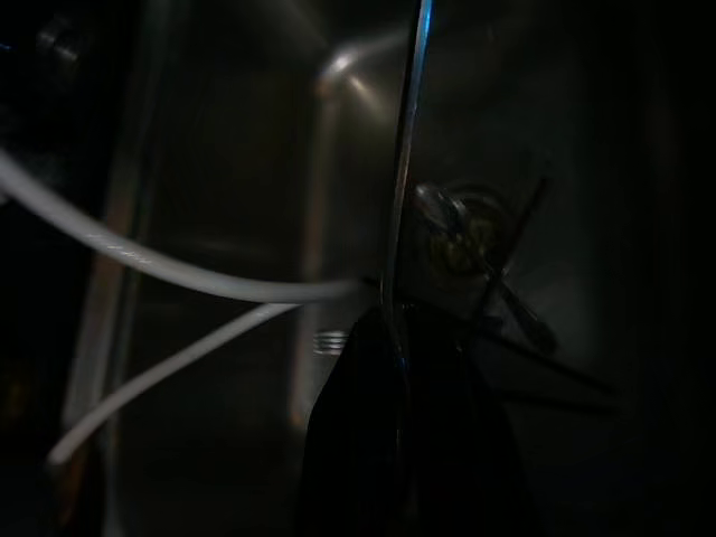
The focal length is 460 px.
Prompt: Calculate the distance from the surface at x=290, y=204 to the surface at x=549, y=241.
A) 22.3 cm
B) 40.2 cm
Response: A

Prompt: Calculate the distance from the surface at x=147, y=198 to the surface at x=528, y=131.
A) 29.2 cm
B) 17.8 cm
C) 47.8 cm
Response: A

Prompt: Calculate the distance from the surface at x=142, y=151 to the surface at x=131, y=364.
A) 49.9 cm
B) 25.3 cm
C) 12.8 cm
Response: C

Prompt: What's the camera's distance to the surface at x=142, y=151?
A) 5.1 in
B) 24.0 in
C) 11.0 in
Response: C

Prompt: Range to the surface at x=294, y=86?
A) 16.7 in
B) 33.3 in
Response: A

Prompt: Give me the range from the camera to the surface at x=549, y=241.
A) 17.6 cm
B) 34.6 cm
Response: B

